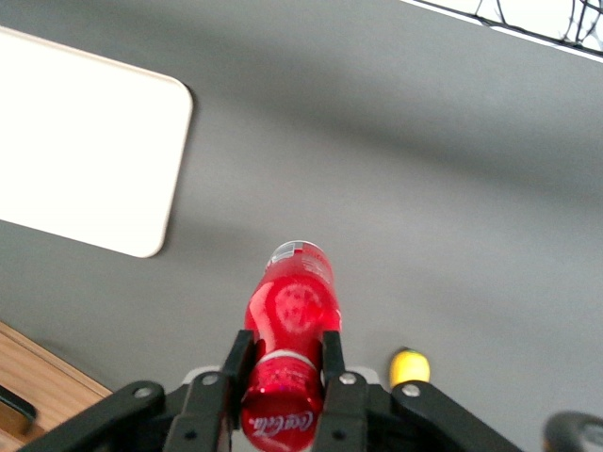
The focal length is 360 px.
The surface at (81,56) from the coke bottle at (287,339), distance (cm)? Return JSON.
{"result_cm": 54.9}
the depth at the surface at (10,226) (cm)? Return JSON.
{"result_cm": 53.9}
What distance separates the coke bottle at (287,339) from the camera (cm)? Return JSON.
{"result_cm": 13.9}
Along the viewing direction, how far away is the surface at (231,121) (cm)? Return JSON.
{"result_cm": 51.7}
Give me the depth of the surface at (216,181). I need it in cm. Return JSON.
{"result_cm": 53.0}
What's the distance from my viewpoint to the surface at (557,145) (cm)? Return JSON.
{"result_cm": 52.3}
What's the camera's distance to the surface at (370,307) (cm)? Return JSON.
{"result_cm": 56.5}
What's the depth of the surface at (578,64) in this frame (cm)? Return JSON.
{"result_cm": 50.6}
